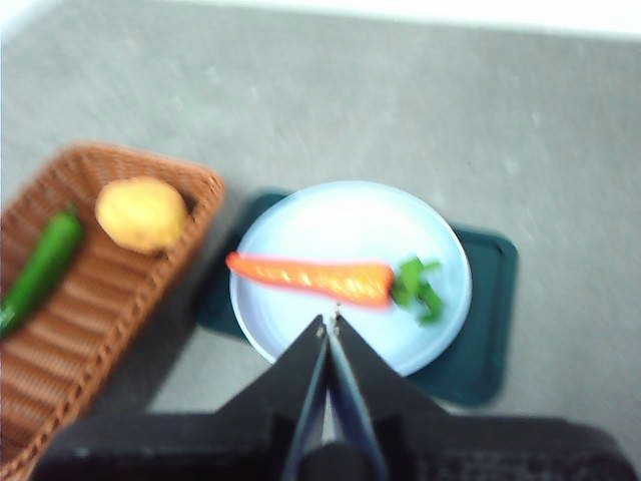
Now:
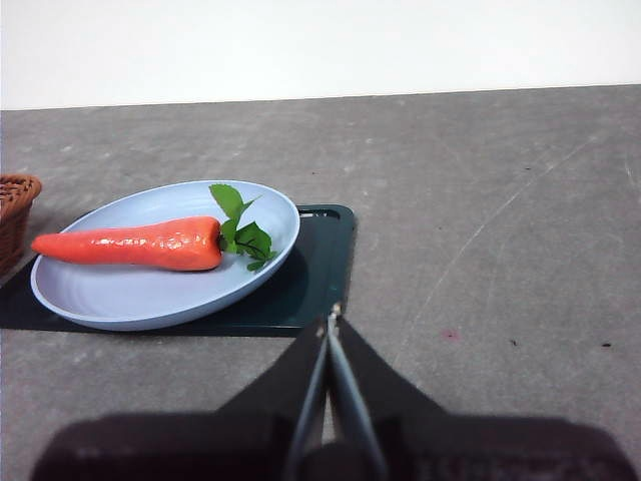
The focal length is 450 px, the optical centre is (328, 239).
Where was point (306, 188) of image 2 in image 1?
[464, 192]
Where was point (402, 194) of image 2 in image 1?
[571, 225]
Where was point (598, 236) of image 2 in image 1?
out of view
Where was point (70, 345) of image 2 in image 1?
[265, 362]
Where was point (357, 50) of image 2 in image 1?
out of view
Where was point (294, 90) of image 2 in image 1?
[453, 9]
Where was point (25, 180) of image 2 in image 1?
[210, 180]
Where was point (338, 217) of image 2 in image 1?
[499, 252]
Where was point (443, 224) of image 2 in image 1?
[613, 284]
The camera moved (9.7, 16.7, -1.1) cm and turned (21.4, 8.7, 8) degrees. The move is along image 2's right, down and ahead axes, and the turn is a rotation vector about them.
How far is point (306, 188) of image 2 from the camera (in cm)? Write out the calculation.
Same point in image 1: (464, 192)
Lens distortion: small
Without the rotation = (464, 192) rotated by (-21.4, -8.7, -8) degrees = (398, 348)
Parallax in y = 348 − 188 = 160 px
Pixels from centre = 348 − 239 = 109 px
Depth = (focal length × move down − pixels from centre × move ahead) ÷ parallax = (450 × 16.7 − 109 × (-1.1)) ÷ 160 = (7515 − (-119.9)) ÷ 160 = 7634.9 ÷ 160 = 47.7 cm
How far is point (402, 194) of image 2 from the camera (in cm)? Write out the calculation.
Same point in image 1: (571, 225)
Lens distortion: small
Without the rotation = (571, 225) rotated by (-21.4, -8.7, -8) degrees = (505, 365)
Parallax in y = 365 − 194 = 171 px
Pixels from centre = 365 − 239 = 126 px
Depth = (focal length × move down − pixels from centre × move ahead) ÷ parallax = (450 × 16.7 − 126 × (-1.1)) ÷ 171 = (7515 − (-138.6)) ÷ 171 = 7653.6 ÷ 171 = 44.8 cm
